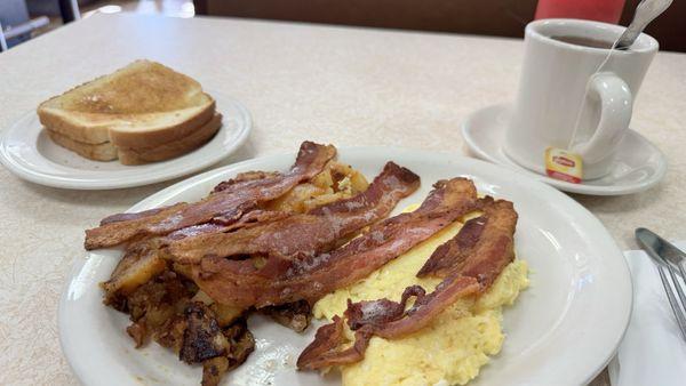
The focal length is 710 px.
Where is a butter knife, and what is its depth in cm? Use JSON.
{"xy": [662, 250], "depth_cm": 38.3}
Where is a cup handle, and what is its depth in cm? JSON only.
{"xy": [608, 117], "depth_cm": 42.9}
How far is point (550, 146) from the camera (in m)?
0.467
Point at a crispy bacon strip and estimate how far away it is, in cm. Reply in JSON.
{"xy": [341, 258], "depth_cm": 37.0}
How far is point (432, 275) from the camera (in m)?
0.358
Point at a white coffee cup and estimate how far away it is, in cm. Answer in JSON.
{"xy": [569, 94], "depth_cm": 44.9}
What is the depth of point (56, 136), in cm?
50.0
